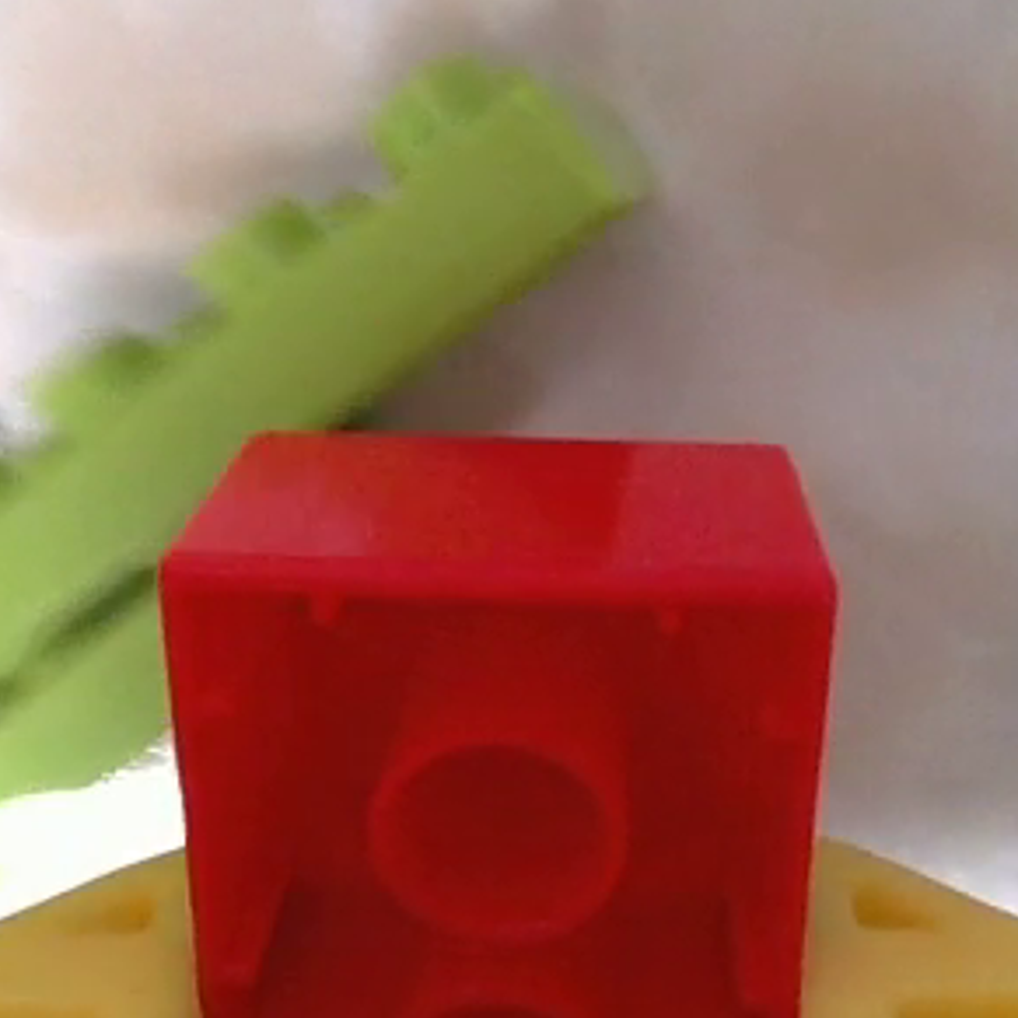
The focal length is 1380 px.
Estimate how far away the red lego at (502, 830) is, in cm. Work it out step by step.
Physical size ≈ 2.9 cm
Opposite edges: (190, 830), (809, 830)
Apparent size = 809 - 190 = 619 px
Distance from the camera = focal length × physical size / apparent size = 1380 × 2.9 / 619 = 6.5 cm
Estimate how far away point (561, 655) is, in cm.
6.3
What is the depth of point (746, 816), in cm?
6.5
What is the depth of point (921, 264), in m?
0.111
